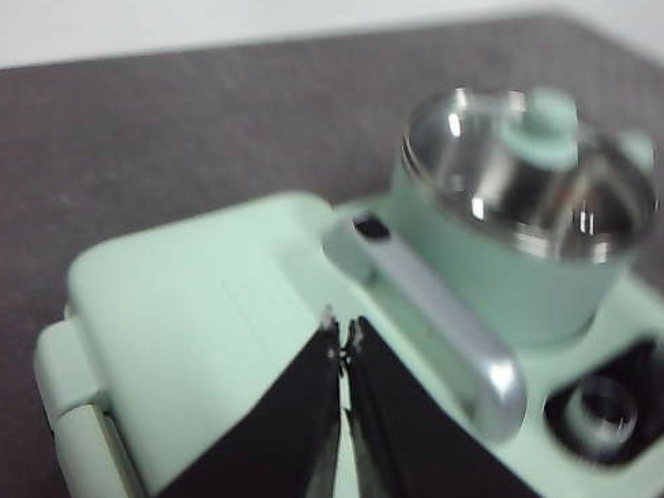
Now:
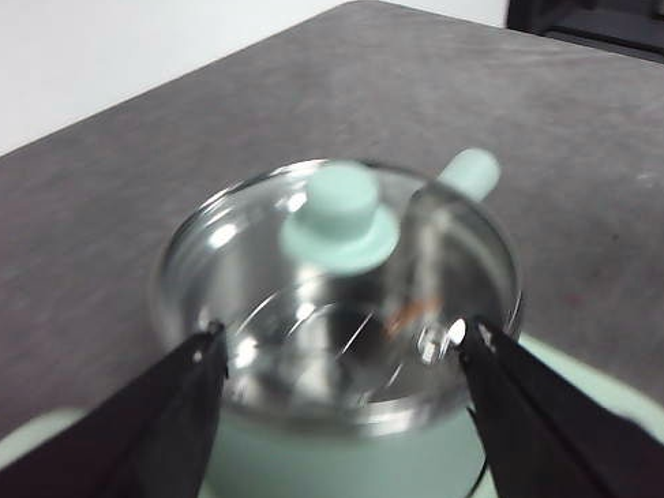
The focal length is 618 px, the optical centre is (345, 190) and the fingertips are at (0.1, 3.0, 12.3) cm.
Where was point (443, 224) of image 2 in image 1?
[600, 172]
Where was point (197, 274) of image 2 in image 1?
[429, 138]
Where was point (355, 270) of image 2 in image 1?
[543, 163]
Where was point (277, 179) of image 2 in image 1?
[501, 96]
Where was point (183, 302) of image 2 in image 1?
[418, 150]
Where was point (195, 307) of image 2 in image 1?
[423, 159]
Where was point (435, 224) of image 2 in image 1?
[592, 170]
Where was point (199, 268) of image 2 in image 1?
[430, 136]
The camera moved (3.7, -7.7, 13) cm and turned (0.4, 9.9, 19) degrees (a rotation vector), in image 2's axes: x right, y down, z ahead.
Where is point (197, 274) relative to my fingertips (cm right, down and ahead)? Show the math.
Same point in image 1: (429, 138)
Lens distortion: small
Corrected for the turn = (429, 138) rotated by (-0.4, -9.9, -19) degrees = (303, 136)
Disparity in y = 136 − 274 = -138 px
Pixels from centre = 136 − 190 = -54 px
Depth = (focal length × move down − pixels from centre × move ahead) / disparity = (618 × (-7.7) − (-54) × 13) / (-138) = (-4758.6 − (-702)) / (-138) = -4056.6 / (-138) = 29.4 cm
Right of the camera = (x − centre x) × depth / focal length = (197 − 345) × 29.4 / 618 = -7.0 cm
Down from the camera = (y − centre y) × depth / focal length = (274 − 190) × 29.4 / 618 = 4.0 cm
From the fingertips = (right, down, depth) − fingertips = (-7.0, 4.0, 29.4) − (0.1, 3.0, 12.3) = (-7.1, 1.0, 17.1) cm
Between the fingers? no
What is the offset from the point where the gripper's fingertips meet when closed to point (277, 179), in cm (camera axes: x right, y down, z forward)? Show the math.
Same point in image 1: (501, 96)
Lens distortion: small
Corrected for the turn = (501, 96) rotated by (-0.4, -9.9, -19) degrees = (356, 75)
Disparity in y = 75 − 179 = -104 px
Pixels from centre = 75 − 190 = -115 px
Depth = (focal length × move down − pixels from centre × move ahead) / disparity = (618 × (-7.7) − (-115) × 13) / (-104) = (-4758.6 − (-1495)) / (-104) = -3263.6 / (-104) = 31.4 cm
Right of the camera = (x − centre x) × depth / focal length = (277 − 345) × 31.4 / 618 = -3.5 cm
Down from the camera = (y − centre y) × depth / focal length = (179 − 190) × 31.4 / 618 = -0.6 cm
From the fingertips = (right, down, depth) − fingertips = (-3.5, -0.6, 31.4) − (0.1, 3.0, 12.3) = (-3.6, -3.6, 19.1) cm
Between the fingers? no
